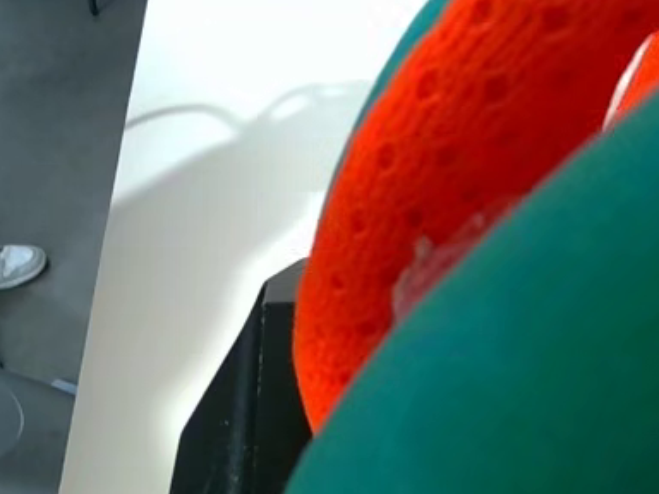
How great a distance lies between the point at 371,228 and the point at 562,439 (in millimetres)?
25

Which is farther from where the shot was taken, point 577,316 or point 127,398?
point 127,398

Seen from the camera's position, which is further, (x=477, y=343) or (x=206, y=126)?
(x=206, y=126)

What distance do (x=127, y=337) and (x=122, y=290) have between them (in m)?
0.027

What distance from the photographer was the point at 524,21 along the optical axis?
55mm

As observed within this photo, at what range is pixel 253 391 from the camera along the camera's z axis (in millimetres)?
71

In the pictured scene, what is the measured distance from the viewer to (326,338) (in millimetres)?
66

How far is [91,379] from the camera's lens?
28.9 cm

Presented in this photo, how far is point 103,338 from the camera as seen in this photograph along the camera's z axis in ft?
0.994

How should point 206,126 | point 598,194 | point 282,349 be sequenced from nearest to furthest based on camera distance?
point 598,194, point 282,349, point 206,126

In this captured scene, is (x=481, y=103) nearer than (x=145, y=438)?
Yes

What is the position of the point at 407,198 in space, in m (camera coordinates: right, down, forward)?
(0.007, -0.005, 0.063)

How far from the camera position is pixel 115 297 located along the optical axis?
0.318 meters

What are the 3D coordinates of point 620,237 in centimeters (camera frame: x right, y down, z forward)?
(2.2, -0.1, 5.2)

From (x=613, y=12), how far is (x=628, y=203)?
1.6 cm

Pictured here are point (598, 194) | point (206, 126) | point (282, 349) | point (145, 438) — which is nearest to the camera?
point (598, 194)

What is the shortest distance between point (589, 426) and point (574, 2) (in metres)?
0.034

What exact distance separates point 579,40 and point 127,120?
38.9cm

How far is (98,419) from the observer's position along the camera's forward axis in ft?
0.907

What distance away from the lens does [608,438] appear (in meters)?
0.056

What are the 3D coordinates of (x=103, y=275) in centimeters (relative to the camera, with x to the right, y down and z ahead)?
(-11.0, 1.4, 32.6)

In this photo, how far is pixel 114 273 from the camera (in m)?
0.327
